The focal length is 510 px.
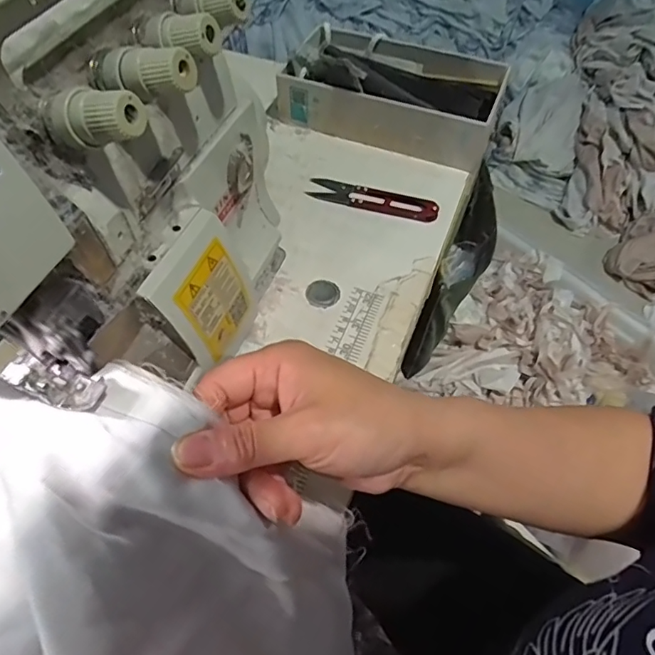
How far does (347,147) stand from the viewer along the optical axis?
0.505 meters

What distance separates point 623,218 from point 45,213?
1704 millimetres

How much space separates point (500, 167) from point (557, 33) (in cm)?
53.1

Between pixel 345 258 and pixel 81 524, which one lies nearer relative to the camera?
pixel 81 524

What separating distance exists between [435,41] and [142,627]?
6.318 feet

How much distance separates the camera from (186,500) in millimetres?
215

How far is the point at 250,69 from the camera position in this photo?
22.87 inches

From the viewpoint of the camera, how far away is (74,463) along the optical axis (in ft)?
0.684

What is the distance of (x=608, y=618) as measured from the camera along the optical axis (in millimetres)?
254

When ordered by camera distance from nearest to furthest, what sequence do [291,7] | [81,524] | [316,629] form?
1. [81,524]
2. [316,629]
3. [291,7]

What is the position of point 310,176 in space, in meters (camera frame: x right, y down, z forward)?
(-0.016, -0.141, 0.478)

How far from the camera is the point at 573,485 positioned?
12.21 inches

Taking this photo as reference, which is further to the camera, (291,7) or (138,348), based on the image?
(291,7)

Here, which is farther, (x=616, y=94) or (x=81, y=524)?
(x=616, y=94)

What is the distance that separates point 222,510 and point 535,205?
1.654 meters

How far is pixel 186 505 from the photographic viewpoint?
0.214 metres

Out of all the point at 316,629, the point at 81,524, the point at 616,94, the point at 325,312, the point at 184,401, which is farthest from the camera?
the point at 616,94

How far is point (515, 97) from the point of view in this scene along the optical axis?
163.3 centimetres

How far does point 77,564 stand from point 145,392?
73 millimetres

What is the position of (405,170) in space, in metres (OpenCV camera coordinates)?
(0.074, -0.150, 0.487)

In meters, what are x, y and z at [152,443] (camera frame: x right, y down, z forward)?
(-0.075, 0.050, 0.218)

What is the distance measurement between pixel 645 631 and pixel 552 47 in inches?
75.58

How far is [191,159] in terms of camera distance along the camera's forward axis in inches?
11.39
